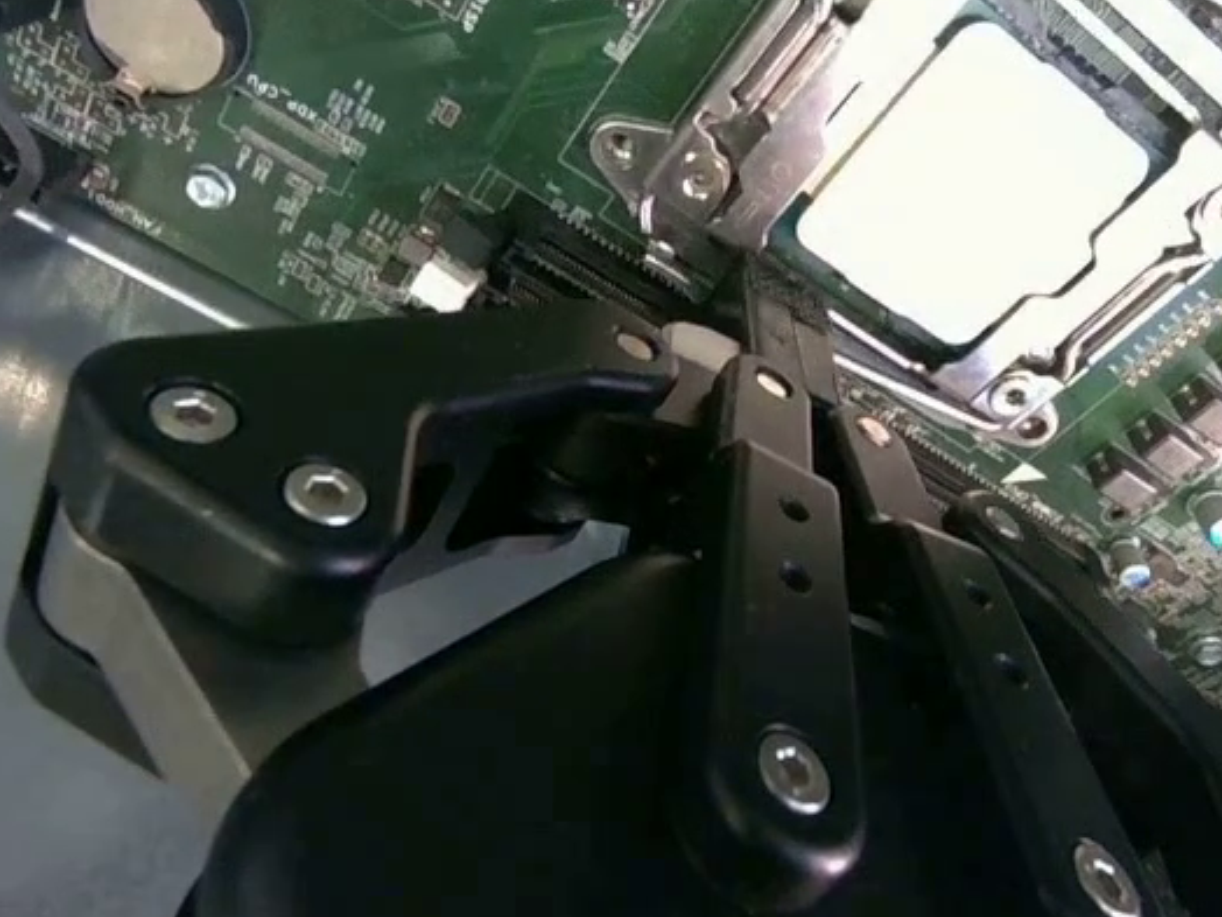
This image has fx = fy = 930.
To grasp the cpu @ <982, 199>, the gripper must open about 4.4 centimetres.
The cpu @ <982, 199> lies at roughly 14.4 centimetres from the camera.
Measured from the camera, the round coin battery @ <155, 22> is 13.4 centimetres away.
